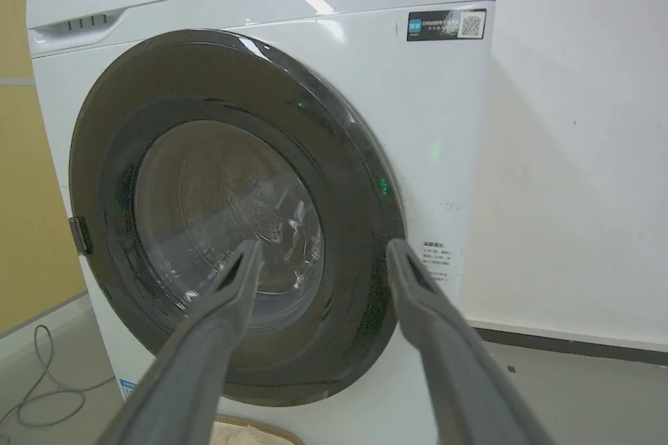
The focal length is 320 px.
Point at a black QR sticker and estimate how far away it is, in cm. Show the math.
Location: (446, 24)
Opposite edges: (408, 26), (484, 24)
Apparent size = sqrt((484 - 408)^2 + (26 - 24)^2) = 76 px
Actual size ≈ 6.6 cm
Depth = focal length * actual size / apparent size = 320 * 6.6 / 76 = 27.8 cm
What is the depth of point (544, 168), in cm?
71.8
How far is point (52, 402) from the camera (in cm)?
76.1
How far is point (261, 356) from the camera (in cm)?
45.2
